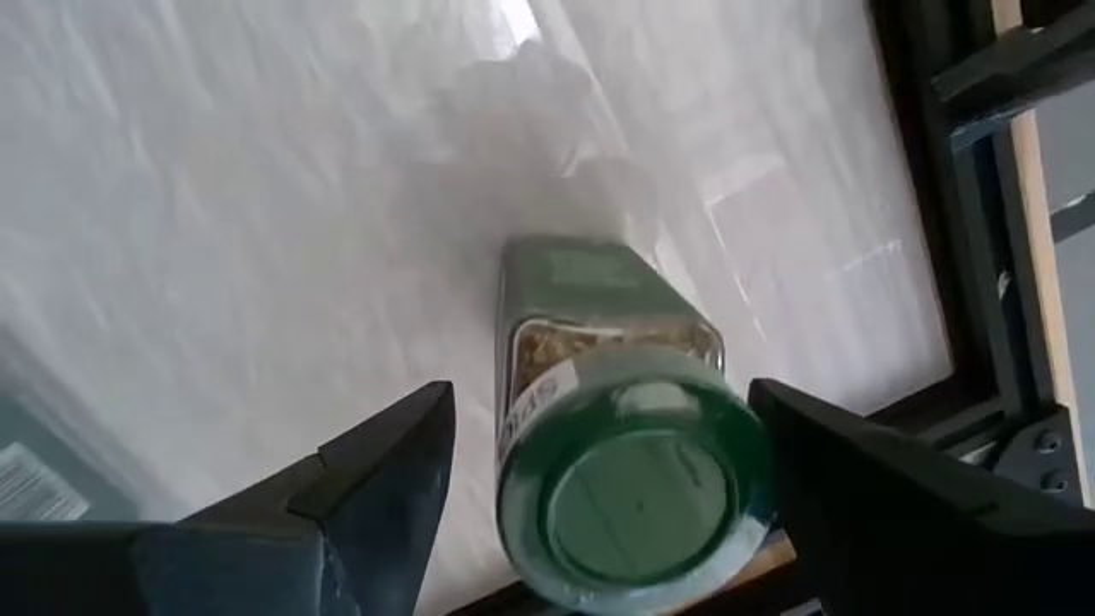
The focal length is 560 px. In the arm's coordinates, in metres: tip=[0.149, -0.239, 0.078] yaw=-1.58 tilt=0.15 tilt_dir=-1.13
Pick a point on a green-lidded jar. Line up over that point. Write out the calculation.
Green-lidded jar: pixel (625, 462)
Where the gripper would land: (605, 404)
Error right in the picture ≈ -0.005 m (measured parallel to the ground, though from here the point appears right of the landing spot)
Error up in the picture ≈ 0.007 m (measured parallel to the ground, though from here the point appears below the landing spot)
Picture right, in the arm's axes = (cos(yaw), sin(yaw)) = (cos(-1.58), sin(-1.58)) = (-0.009, -1.000)
Picture up, in the arm's axes = (-sin(yaw), cos(yaw)) = (1.000, -0.009)
Move = error right × picture right + error up × picture up = -0.005 × (-0.009, -1.000) + 0.007 × (1.000, -0.009) = (0.007, 0.005) m
Target = tip + move = (0.149, -0.239) + (0.007, 0.005) = (0.156, -0.234) m
Length of the move = √(0.007² + 0.005²) = 0.009 m
Lined up already (within 0.02 m)? 0.009 < 0.02, so yes
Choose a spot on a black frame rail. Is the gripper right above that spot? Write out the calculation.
Black frame rail: pixel (974, 69)
Where the gripper would land: (605, 404)
Error right in the picture ≈ 0.115 m
Error up in the picture ≈ 0.070 m
Picture right, in the arm's axes = (cos(yaw), sin(yaw)) = (cos(-1.58), sin(-1.58)) = (-0.009, -1.000)
Picture up, in the arm's axes = (-sin(yaw), cos(yaw)) = (1.000, -0.009)
Move = error right × picture right + error up × picture up = 0.115 × (-0.009, -1.000) + 0.070 × (1.000, -0.009) = (0.069, -0.116) m
Target = tip + move = (0.149, -0.239) + (0.069, -0.116) = (0.218, -0.355) m
Length of the move = √(0.069² + (-0.116)²) = 0.135 m
Lined up (within 0.02 m)? 0.135 ≥ 0.02, so no
